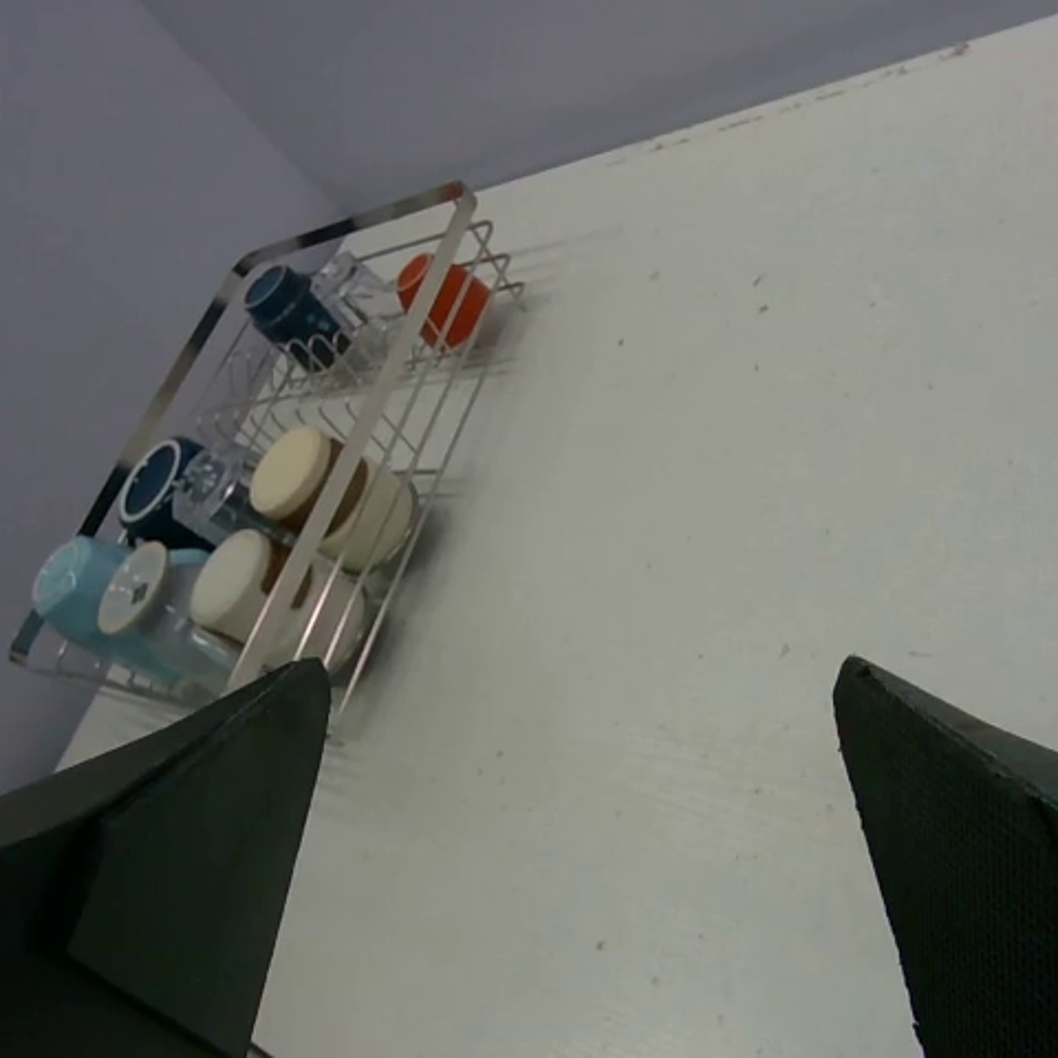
Tell me if the dark blue mug at (289, 318) would slide into a 7 cm opening without touching the sides.
a. Yes b. No
a. Yes
real length of the dark blue mug at (289, 318)?
a. 8.8 cm b. 16.1 cm
a. 8.8 cm
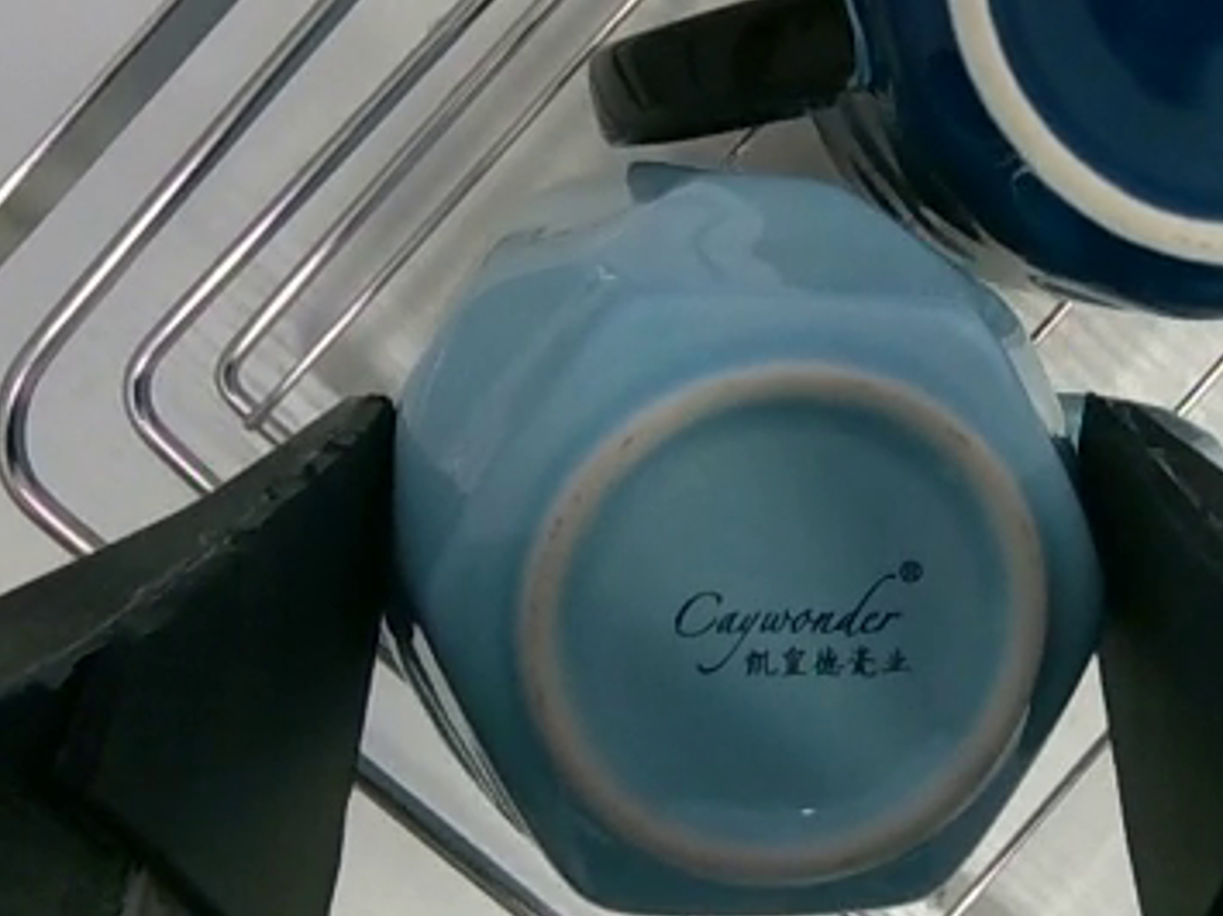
Tell me if the light blue cup at (749, 569) would slide into a 3.4 cm opening without touching the sides.
a. No b. Yes
a. No
